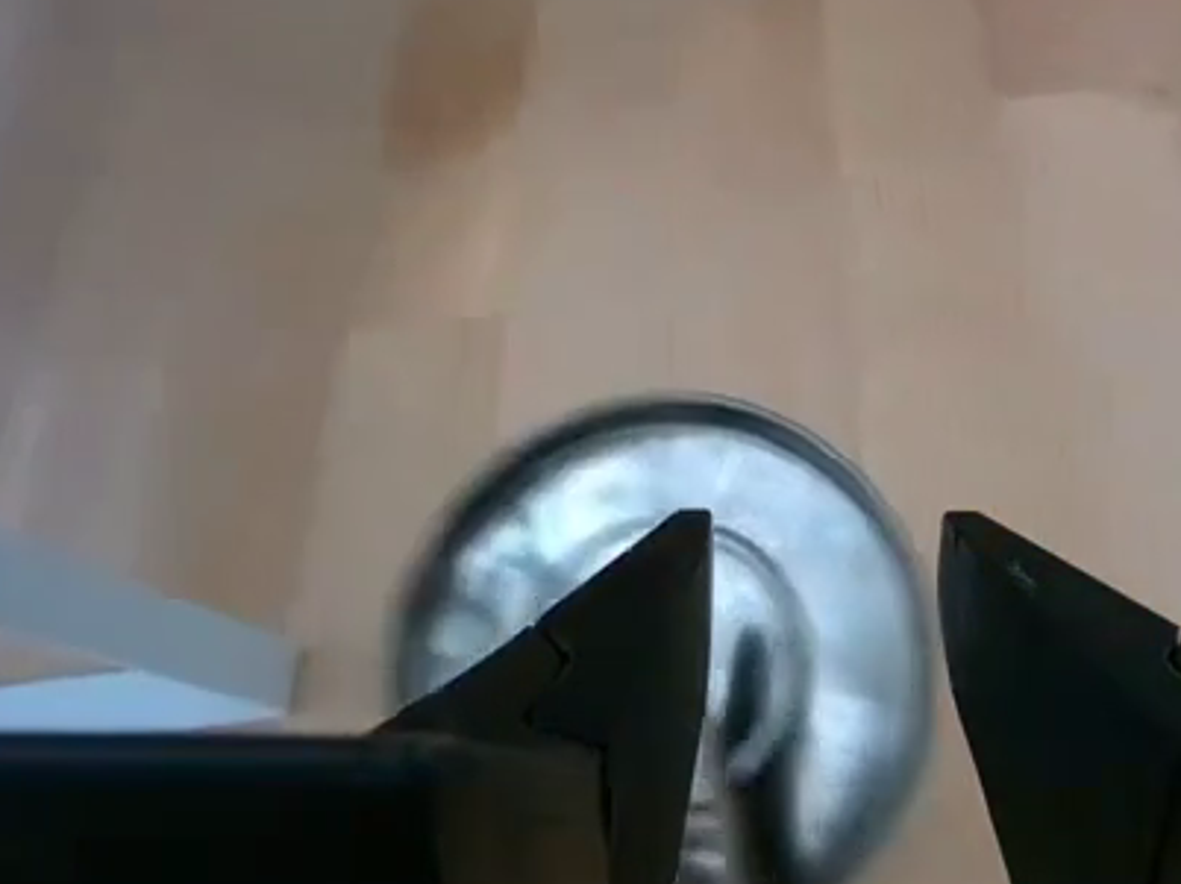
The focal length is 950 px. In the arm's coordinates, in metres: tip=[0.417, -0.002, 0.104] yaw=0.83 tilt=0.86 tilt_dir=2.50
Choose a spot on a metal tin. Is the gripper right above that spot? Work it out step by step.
Metal tin: at (644, 459)
Going straight down, the gripper lands at: (829, 609)
Gap right in the picture ≈ -0.027 m
Gap up in the picture ≈ 0.023 m
Picture right, in the arm's axes = (cos(yaw), sin(yaw)) = (cos(0.83), sin(0.83)) = (0.675, 0.738)
Picture up, in the arm's axes = (-sin(yaw), cos(yaw)) = (-0.738, 0.675)
Move = gap right * picture right + gap up * picture up = -0.027 * (0.675, 0.738) + 0.023 * (-0.738, 0.675) = (-0.035, -0.004) m
New position = tip + move = (0.417, -0.002) + (-0.035, -0.004) = (0.382, -0.006) m
Length of the move = sqrt((-0.035)^2 + (-0.004)^2) = 0.035 m
Lined up (within 0.02 m)? 0.035 >= 0.02, so no
